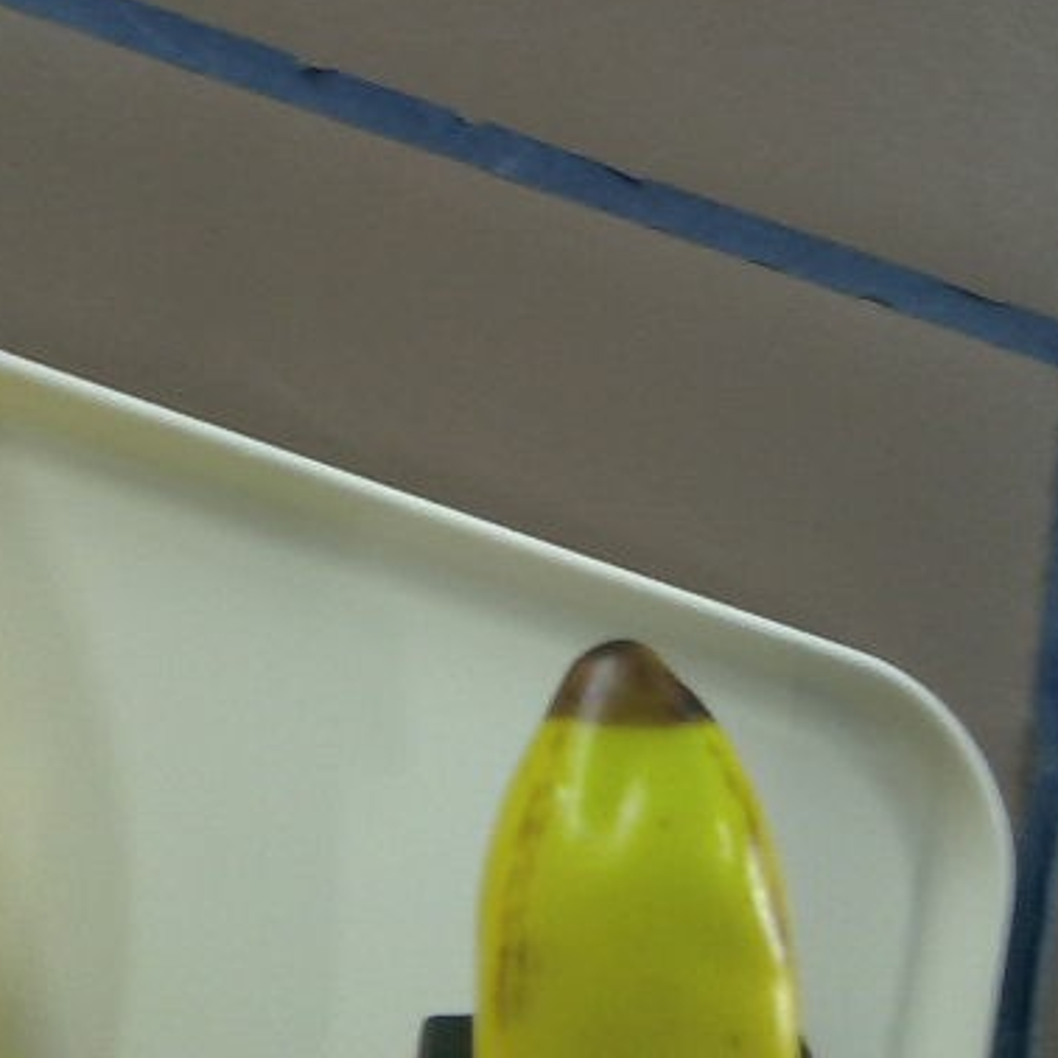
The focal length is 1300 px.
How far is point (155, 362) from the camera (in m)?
0.224
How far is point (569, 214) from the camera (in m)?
0.244
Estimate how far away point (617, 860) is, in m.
0.139
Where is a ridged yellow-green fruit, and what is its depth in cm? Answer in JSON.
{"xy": [633, 897], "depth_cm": 13.8}
